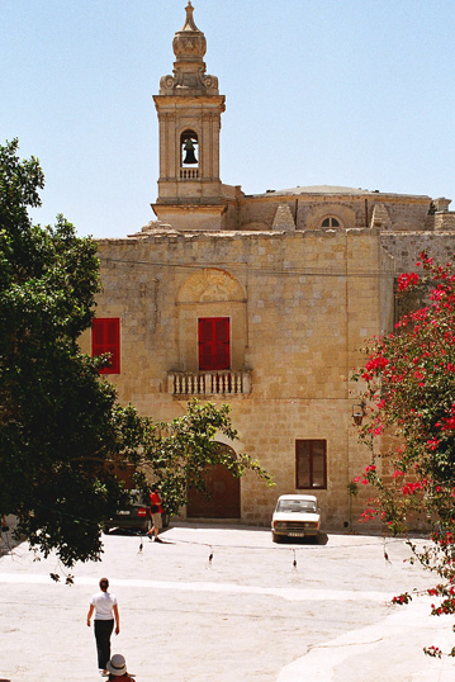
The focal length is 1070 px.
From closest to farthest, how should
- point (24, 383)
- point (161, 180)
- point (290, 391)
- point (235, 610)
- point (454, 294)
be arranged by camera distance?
point (24, 383) → point (454, 294) → point (235, 610) → point (290, 391) → point (161, 180)

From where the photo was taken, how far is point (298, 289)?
2999 centimetres

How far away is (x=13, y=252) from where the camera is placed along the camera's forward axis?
33.6 ft

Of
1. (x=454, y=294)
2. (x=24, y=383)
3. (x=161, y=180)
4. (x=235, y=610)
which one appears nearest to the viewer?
(x=24, y=383)

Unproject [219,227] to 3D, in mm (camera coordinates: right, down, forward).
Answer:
(-359, -5377, 50813)

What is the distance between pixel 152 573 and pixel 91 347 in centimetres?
1022

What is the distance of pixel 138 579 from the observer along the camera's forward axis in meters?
21.4

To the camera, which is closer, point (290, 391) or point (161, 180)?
point (290, 391)

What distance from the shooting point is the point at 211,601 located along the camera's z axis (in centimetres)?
1941

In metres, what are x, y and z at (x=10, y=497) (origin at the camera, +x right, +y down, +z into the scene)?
(-1.96, 1.42, 9.67)

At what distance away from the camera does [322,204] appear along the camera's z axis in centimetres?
5194

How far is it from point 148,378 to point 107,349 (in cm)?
146

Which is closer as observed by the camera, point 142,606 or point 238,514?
point 142,606

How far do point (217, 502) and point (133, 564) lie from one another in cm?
741

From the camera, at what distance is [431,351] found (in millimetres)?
11926

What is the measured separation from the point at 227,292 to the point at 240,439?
424 cm

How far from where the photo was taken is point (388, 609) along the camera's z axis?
18859mm

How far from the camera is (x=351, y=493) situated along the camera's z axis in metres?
29.0

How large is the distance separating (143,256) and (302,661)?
17.6 m

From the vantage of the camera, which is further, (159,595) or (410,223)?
(410,223)

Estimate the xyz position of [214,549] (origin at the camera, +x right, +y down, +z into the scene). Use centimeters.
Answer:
(-30, 491, 2509)

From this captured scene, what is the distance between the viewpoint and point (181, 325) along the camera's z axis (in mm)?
30727

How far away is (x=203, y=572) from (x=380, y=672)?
8.27m
